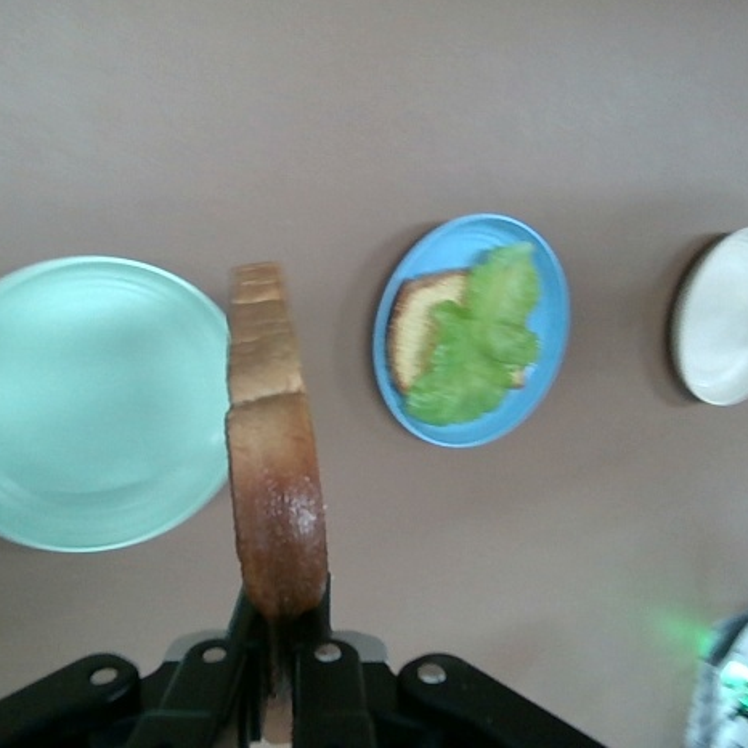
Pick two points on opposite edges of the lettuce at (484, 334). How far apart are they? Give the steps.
Actual size ≈ 15.6 cm
Opposite edges: (459, 423), (510, 246)
Size in pixels = √((510 - 459)² + (423 - 246)²) = 184 px
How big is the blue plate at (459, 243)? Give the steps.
Actual size ≈ 19.9 cm
Opposite edges: (419, 435), (524, 224)
Size in pixels = √((524 - 419)² + (435 - 224)²) = 236 px
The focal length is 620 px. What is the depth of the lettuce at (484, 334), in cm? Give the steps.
Distance from the camera = focal length × actual size / size in pixels = 620 × 15.6 / 184 = 52.6 cm
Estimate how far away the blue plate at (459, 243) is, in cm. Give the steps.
Distance from the camera = focal length × actual size / size in pixels = 620 × 19.9 / 236 = 52.3 cm
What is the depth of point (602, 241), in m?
0.583
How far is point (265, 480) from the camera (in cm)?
12.6
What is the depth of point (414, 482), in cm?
55.8
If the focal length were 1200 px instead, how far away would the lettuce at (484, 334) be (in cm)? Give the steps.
Distance from the camera = focal length × actual size / size in pixels = 1200 × 15.6 / 184 = 101.7 cm
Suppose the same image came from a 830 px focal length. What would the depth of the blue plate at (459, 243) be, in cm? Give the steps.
Distance from the camera = focal length × actual size / size in pixels = 830 × 19.9 / 236 = 70.0 cm
